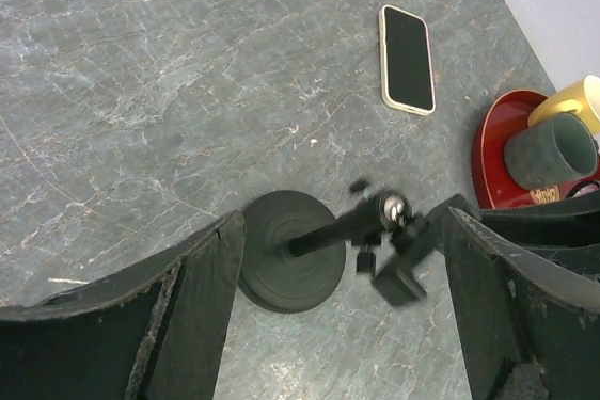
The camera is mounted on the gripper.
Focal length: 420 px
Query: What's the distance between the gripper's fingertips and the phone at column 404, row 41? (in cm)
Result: 45.0 centimetres
